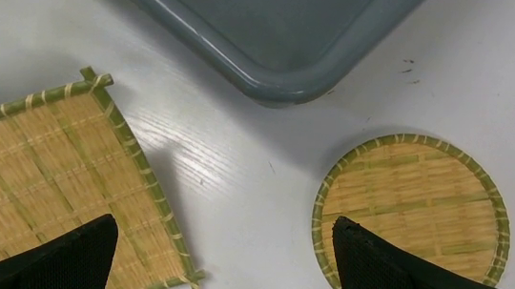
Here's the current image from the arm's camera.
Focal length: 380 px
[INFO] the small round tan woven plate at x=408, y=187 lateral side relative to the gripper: Right
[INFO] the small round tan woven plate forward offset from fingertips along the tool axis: 0.138 m
